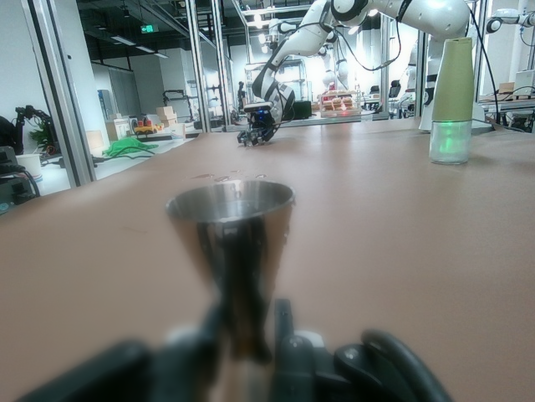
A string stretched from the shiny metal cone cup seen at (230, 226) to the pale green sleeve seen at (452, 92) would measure 662 mm.
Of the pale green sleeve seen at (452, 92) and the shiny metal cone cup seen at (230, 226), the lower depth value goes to the shiny metal cone cup.
